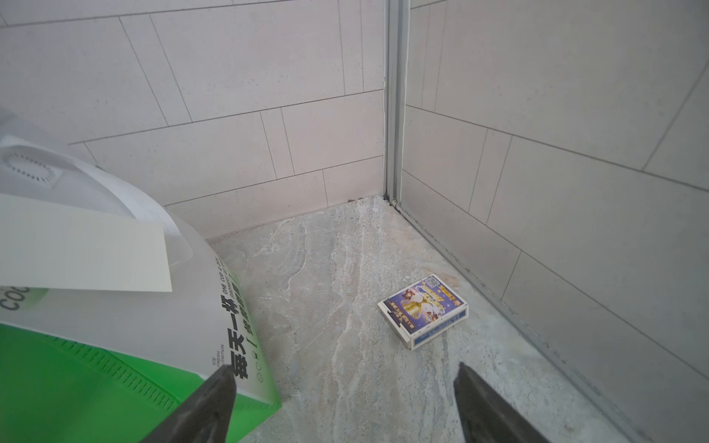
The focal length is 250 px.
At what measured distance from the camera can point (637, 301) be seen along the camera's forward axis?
0.197 metres

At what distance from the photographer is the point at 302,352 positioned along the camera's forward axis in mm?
295

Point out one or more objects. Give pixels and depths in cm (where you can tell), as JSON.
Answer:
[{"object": "card box", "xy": [424, 311], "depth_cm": 29.9}, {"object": "receipt", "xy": [85, 253]}]

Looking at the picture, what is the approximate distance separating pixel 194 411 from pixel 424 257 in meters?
0.373

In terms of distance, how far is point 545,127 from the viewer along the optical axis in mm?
232

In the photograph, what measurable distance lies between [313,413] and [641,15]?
0.376m

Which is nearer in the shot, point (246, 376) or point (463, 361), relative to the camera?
point (246, 376)

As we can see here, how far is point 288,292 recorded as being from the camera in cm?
37.1

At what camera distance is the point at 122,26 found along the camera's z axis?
1.110ft

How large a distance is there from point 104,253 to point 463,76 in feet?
1.264

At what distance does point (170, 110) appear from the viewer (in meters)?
0.399

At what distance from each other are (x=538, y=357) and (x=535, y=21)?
1.003ft

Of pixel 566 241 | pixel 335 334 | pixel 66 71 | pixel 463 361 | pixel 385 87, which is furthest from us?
pixel 385 87

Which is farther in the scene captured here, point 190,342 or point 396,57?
point 396,57

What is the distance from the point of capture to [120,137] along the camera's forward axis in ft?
1.281

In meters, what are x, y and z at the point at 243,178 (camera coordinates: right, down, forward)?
(-0.198, -0.104, 0.490)

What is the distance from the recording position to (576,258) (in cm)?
23.4

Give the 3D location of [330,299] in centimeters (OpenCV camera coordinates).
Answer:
(-1.9, 8.5, 35.4)
